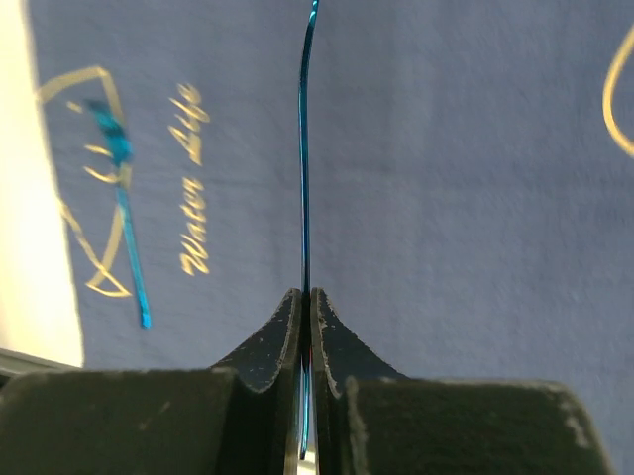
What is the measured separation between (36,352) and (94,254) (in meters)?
0.180

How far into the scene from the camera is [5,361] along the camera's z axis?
47.7cm

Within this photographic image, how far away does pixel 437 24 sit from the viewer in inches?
9.28

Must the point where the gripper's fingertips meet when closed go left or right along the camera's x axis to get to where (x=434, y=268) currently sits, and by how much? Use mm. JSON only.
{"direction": "right", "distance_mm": 86}

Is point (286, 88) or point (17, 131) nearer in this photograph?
point (286, 88)

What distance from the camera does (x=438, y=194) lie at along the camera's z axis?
25.9cm

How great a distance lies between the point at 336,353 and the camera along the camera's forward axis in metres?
0.084

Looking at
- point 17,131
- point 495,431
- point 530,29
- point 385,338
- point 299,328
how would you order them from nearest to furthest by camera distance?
point 495,431 < point 299,328 < point 530,29 < point 385,338 < point 17,131

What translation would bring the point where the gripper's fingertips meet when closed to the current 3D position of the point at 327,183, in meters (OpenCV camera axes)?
(0.011, -0.062, 0.134)

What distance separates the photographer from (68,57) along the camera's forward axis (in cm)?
33.2

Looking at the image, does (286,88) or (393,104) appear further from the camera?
(286,88)

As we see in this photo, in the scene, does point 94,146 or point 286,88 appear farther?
point 94,146

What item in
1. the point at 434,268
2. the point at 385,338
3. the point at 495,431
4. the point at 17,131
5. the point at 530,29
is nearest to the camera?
the point at 495,431

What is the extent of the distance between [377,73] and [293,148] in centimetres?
7.8

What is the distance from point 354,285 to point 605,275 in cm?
16.2

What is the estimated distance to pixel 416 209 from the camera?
0.266 metres

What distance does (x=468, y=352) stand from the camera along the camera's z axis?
0.912 ft

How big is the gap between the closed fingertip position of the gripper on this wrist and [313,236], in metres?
0.148

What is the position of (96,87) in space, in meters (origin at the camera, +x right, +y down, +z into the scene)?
(-0.190, -0.132, 0.330)

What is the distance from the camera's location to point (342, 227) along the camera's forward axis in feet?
0.940

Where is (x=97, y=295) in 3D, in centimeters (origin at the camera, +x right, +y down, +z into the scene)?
(-22.2, 5.5, 39.0)

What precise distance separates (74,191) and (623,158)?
43.3 centimetres

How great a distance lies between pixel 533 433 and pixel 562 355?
0.277 m

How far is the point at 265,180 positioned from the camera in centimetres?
29.8

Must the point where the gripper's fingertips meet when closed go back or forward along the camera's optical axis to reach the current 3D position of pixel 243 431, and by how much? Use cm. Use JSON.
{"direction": "back", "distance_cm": 11.5}

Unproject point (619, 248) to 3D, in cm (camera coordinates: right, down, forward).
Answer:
(18.3, 0.5, 23.2)

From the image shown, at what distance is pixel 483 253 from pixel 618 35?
140mm
